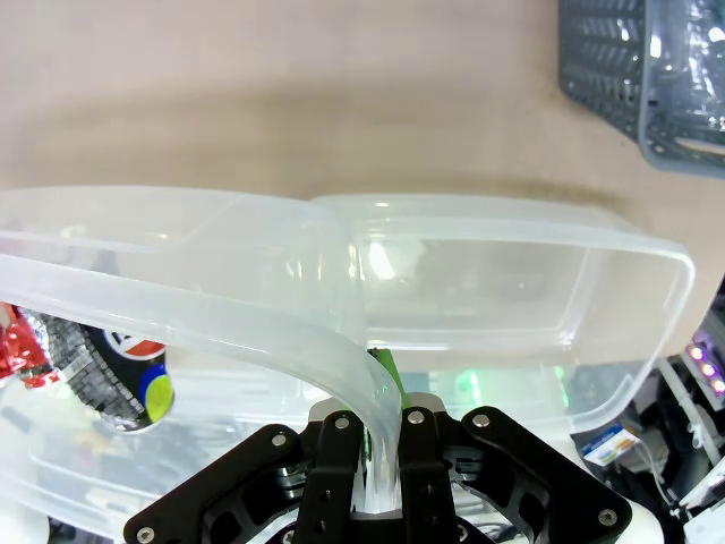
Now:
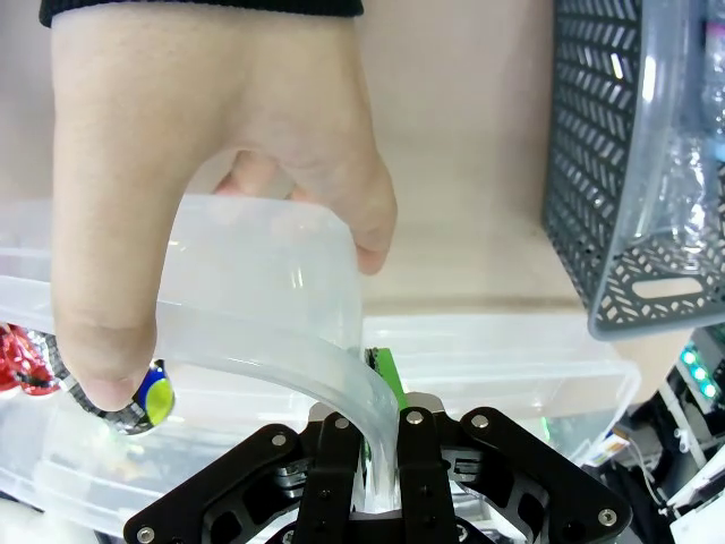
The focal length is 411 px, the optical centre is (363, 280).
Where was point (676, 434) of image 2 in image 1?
[690, 429]
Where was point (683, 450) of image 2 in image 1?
[697, 446]
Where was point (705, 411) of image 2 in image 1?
[715, 409]
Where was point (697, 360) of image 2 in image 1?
[706, 356]
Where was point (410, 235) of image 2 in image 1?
[409, 84]
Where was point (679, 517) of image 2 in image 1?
[691, 518]
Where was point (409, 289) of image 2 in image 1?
[409, 159]
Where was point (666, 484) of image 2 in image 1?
[676, 485]
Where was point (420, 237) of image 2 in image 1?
[421, 88]
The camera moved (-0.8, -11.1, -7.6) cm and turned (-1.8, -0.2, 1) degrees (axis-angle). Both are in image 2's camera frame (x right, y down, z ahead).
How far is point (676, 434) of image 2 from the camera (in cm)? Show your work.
Match in image 1: (690, 429)
Lens distortion: too large to triangulate
Depth ≈ 120.4 cm
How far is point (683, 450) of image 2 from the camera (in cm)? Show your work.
Match in image 1: (697, 446)
Lens distortion: too large to triangulate
Depth ≈ 117.3 cm
